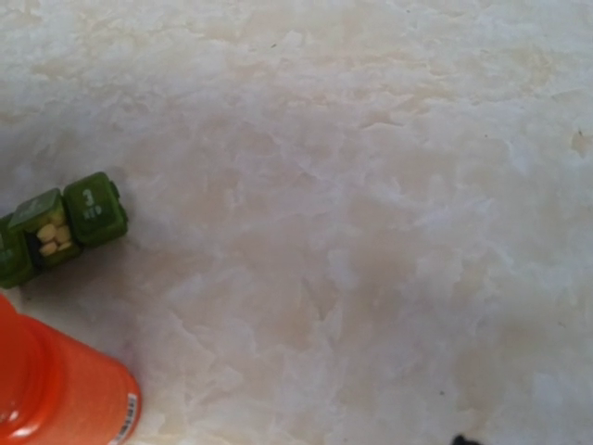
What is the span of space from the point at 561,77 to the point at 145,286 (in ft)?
1.064

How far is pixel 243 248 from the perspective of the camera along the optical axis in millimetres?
270

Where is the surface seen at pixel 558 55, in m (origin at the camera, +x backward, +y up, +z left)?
(-0.326, 0.130, -0.206)

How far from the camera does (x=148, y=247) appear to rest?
0.273m

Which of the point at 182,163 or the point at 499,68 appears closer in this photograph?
the point at 182,163

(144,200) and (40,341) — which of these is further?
(144,200)

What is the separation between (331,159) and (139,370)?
16.7 cm

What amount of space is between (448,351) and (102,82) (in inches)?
11.92

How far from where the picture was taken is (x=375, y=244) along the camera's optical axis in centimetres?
26.6

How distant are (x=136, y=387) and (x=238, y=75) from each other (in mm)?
219

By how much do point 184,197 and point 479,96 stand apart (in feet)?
0.690

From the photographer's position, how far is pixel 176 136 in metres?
0.309

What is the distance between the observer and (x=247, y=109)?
315 mm

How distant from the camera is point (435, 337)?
0.240 m

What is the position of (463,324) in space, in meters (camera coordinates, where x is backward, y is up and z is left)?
(-0.242, -0.054, -0.092)

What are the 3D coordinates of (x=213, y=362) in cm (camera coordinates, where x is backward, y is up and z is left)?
(-24.1, -7.4, 4.1)

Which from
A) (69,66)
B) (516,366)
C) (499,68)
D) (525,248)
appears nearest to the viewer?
(516,366)

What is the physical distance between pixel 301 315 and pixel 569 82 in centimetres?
26.0

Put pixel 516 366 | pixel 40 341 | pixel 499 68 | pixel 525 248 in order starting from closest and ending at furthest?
1. pixel 40 341
2. pixel 516 366
3. pixel 525 248
4. pixel 499 68

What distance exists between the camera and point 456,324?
0.795 feet

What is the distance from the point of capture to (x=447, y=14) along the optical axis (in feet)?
1.146

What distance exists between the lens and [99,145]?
31.1 cm
